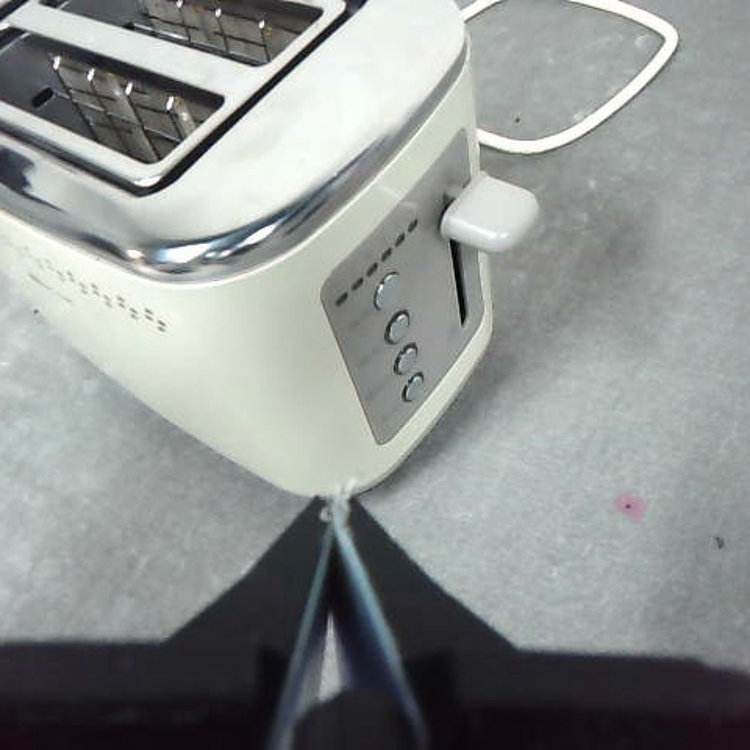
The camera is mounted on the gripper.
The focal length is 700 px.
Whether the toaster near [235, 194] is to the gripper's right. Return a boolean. false
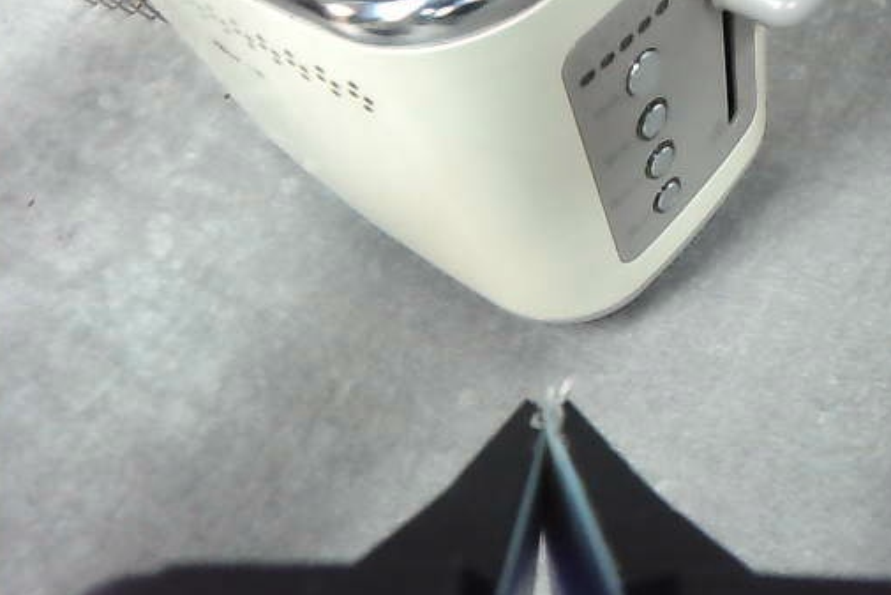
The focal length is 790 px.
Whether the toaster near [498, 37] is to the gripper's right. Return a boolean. false
